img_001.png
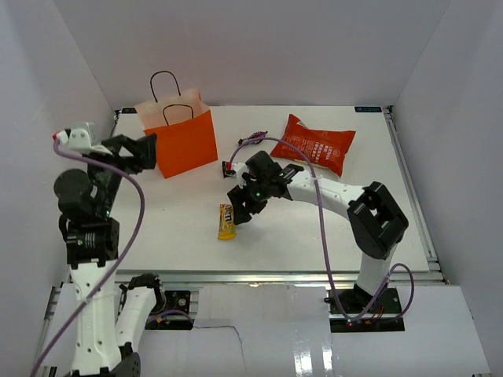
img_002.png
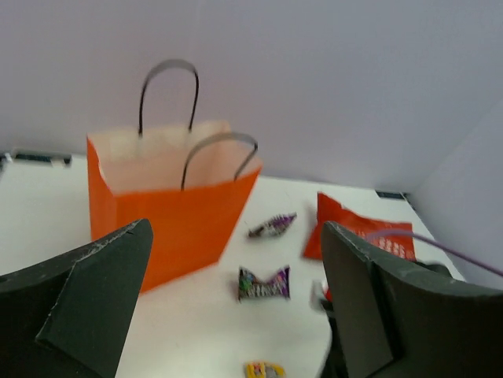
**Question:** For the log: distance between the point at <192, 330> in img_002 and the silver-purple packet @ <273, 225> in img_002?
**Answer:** 11.0 in

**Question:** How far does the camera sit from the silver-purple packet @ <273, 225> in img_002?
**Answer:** 27.1 in

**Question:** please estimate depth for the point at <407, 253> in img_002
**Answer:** 26.8 in

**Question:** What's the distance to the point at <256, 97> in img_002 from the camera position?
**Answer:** 27.3 in

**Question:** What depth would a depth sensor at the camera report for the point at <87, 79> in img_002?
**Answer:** 23.6 in

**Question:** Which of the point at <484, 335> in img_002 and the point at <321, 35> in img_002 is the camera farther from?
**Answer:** the point at <321, 35> in img_002

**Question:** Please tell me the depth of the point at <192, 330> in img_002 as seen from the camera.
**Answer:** 20.0 in

